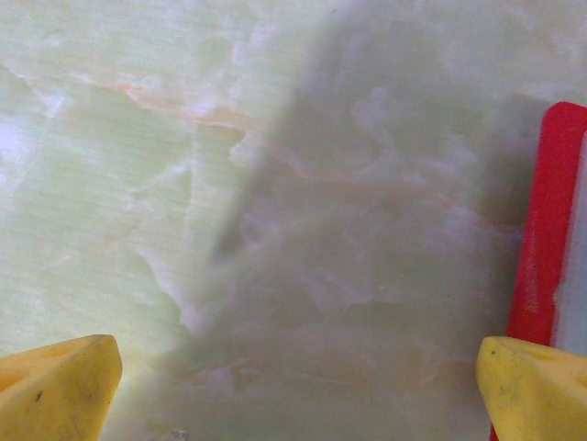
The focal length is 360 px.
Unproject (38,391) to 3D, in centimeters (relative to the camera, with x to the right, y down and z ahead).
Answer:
(-4.8, 3.2, 6.7)

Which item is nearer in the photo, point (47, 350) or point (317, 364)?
point (47, 350)

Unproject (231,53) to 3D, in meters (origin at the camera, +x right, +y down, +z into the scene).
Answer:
(-0.020, -0.054, 0.117)

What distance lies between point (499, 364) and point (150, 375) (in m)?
0.09

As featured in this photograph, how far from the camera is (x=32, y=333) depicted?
106mm

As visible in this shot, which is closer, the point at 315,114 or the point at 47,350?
the point at 47,350

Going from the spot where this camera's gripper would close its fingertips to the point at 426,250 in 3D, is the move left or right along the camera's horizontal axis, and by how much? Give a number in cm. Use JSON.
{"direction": "right", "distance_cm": 4.0}

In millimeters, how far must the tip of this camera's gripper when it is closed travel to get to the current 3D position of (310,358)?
16

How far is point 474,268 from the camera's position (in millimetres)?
109

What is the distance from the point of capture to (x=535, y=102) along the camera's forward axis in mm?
116

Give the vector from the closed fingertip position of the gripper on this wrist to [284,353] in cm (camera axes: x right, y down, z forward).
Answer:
(-0.4, 0.9, 1.1)

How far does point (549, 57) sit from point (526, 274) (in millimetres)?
74

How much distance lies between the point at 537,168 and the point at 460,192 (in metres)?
0.02

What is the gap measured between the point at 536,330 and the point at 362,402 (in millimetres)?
51

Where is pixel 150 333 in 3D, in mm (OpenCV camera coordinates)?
(-42, 34, 106)

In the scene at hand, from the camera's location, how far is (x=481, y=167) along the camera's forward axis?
0.371ft

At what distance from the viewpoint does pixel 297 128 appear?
0.11m

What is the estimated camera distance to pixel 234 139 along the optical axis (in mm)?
114

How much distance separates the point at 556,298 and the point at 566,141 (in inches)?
1.69

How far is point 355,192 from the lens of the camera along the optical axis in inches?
4.41

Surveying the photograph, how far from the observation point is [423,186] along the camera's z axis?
4.42 inches

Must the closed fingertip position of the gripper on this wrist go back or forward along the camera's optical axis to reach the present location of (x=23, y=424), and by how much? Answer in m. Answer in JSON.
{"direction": "back", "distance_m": 0.032}

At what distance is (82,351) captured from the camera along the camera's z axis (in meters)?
0.08

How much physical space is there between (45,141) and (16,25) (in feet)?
0.14
